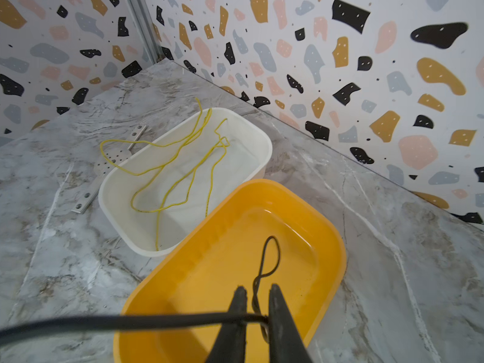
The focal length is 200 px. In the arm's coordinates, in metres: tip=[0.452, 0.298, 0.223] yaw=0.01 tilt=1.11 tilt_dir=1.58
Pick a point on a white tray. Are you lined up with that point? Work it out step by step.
White tray: at (241, 167)
Spot straight below the gripper: (255, 324)
Offset right in the image ≈ -0.026 m
Offset up in the image ≈ 0.228 m
Image right, in the arm's axes = (cos(yaw), sin(yaw)) = (cos(0.01), sin(0.01)) = (1.000, 0.010)
Image up, in the arm's axes = (-sin(yaw), cos(yaw)) = (-0.010, 1.000)
Move = offset right × image right + offset up × image up = -0.026 × (1.000, 0.010) + 0.228 × (-0.010, 1.000) = (-0.028, 0.228) m
Goal = tip + move = (0.452, 0.298) + (-0.028, 0.228) = (0.424, 0.526) m
Length of the move = √((-0.028)² + 0.228²) = 0.230 m
Lined up (within 0.02 m)? 0.230 ≥ 0.02, so no
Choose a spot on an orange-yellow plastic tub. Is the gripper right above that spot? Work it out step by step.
Orange-yellow plastic tub: at (215, 261)
Spot straight below the gripper: (255, 324)
Offset right in the image ≈ -0.057 m
Offset up in the image ≈ 0.070 m
Image right, in the arm's axes = (cos(yaw), sin(yaw)) = (cos(0.01), sin(0.01)) = (1.000, 0.010)
Image up, in the arm's axes = (-sin(yaw), cos(yaw)) = (-0.010, 1.000)
Move = offset right × image right + offset up × image up = -0.057 × (1.000, 0.010) + 0.070 × (-0.010, 1.000) = (-0.058, 0.069) m
Goal = tip + move = (0.452, 0.298) + (-0.058, 0.069) = (0.394, 0.367) m
Length of the move = √((-0.058)² + 0.069²) = 0.090 m
Lined up (within 0.02 m)? 0.090 ≥ 0.02, so no
